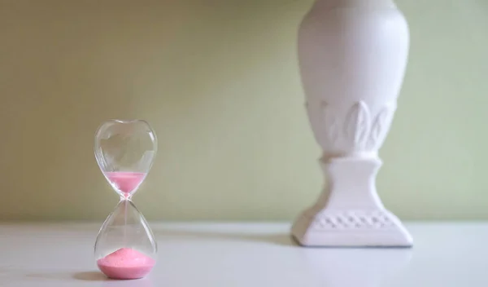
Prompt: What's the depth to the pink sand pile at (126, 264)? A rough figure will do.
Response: about 750 mm

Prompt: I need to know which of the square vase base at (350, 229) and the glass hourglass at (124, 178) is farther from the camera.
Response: the square vase base

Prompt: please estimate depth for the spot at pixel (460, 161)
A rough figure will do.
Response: about 1140 mm

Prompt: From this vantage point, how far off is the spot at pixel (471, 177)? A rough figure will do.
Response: about 1142 mm

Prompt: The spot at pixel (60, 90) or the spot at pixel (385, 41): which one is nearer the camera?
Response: the spot at pixel (385, 41)

